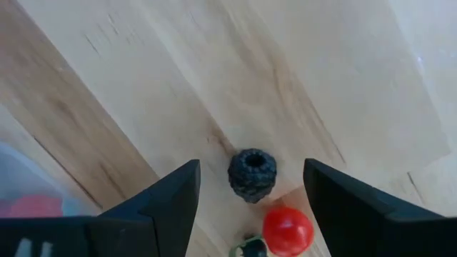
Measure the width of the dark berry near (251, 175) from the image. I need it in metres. 0.022m
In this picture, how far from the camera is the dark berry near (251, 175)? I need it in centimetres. 10.8cm
